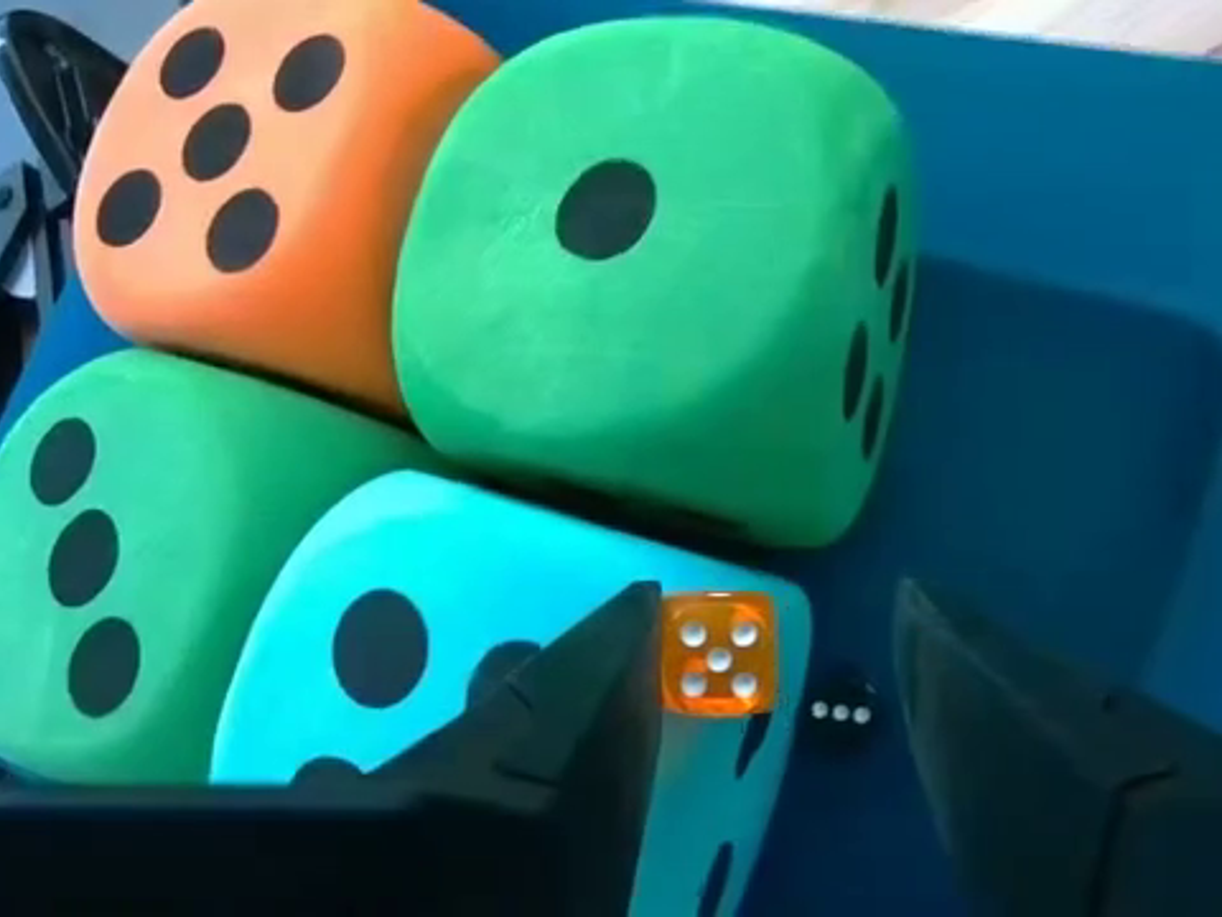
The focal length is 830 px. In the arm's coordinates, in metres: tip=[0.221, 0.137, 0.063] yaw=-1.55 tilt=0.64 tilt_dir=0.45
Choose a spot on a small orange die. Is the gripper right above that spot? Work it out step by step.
Small orange die: at (716, 622)
Spot straight below the gripper: (786, 609)
Gap right in the image: about -0.008 m
Gap up in the image: about -0.002 m
Image right, in the arm's axes = (cos(yaw), sin(yaw)) = (cos(-1.55), sin(-1.55)) = (0.021, -1.000)
Image up, in the arm's axes = (-sin(yaw), cos(yaw)) = (1.000, 0.021)
Move = gap right * image right + gap up * image up = -0.008 * (0.021, -1.000) + (-0.002) * (1.000, 0.021) = (-0.002, 0.008) m
New position = tip + move = (0.221, 0.137) + (-0.002, 0.008) = (0.219, 0.145) m
Distance to move = sqrt((-0.002)^2 + 0.008^2) = 0.008 m
Lined up (within 0.02 m)? 0.008 < 0.02, so yes
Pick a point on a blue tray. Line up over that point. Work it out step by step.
Blue tray: at (1207, 220)
Spot straight below the gripper: (786, 609)
Gap right in the image: about 0.068 m
Gap up in the image: about 0.070 m
Image right, in the arm's axes = (cos(yaw), sin(yaw)) = (cos(-1.55), sin(-1.55)) = (0.021, -1.000)
Image up, in the arm's axes = (-sin(yaw), cos(yaw)) = (1.000, 0.021)
Move = gap right * image right + gap up * image up = 0.068 * (0.021, -1.000) + 0.070 * (1.000, 0.021) = (0.071, -0.067) m
New position = tip + move = (0.221, 0.137) + (0.071, -0.067) = (0.292, 0.070) m
Distance to move = sqrt(0.071^2 + (-0.067)^2) = 0.098 m
Lined up before moving (within 0.02 m)? 0.098 >= 0.02, so no
